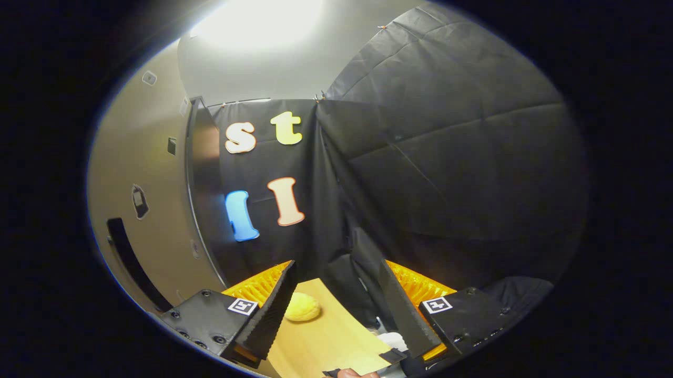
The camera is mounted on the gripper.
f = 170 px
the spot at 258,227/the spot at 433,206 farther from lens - the spot at 258,227
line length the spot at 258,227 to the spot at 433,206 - 0.84 metres
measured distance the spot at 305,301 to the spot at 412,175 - 0.64 metres
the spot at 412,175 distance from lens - 0.48 metres
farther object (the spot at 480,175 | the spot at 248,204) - the spot at 248,204
